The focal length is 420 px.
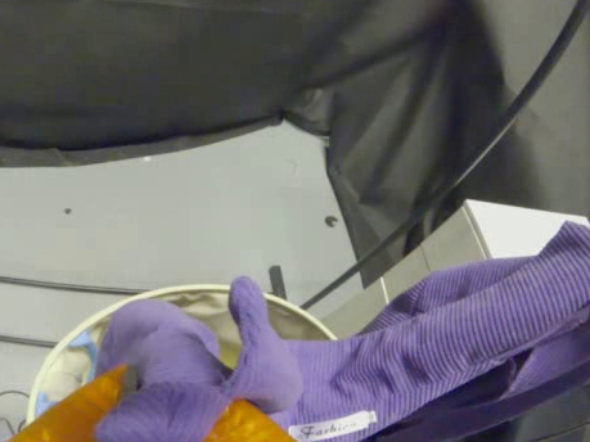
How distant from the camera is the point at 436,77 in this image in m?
1.21

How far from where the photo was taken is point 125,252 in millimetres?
881

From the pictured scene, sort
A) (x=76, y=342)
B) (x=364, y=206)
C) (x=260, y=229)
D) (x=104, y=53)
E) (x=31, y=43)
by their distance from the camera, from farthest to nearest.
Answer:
(x=364, y=206)
(x=260, y=229)
(x=104, y=53)
(x=31, y=43)
(x=76, y=342)

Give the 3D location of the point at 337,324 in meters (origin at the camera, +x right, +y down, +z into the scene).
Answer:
(0.103, 0.246, 0.853)

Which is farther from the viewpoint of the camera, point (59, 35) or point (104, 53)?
point (104, 53)

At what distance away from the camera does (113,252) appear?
86.6cm

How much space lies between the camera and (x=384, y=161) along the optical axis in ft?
4.40

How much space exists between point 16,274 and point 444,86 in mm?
1309

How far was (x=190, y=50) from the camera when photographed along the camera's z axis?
931 mm

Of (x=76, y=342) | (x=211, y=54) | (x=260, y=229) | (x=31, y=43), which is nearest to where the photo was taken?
(x=76, y=342)

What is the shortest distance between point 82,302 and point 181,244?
0.30m

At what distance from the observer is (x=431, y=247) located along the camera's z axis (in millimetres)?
683

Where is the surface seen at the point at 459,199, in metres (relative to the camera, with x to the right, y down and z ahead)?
(0.486, -0.048, 1.128)

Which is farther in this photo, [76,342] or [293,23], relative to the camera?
[293,23]

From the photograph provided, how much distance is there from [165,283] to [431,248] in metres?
0.57

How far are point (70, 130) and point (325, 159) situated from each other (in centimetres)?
85.9

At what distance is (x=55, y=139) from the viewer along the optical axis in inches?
37.11

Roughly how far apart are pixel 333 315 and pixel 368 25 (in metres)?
0.96

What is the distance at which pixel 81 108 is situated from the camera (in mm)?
906

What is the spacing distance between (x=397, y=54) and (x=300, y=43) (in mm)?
382

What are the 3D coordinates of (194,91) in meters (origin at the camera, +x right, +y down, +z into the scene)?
(-0.263, -0.402, 1.049)

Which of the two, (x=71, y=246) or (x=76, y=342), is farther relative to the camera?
(x=71, y=246)

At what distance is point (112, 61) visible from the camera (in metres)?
0.84
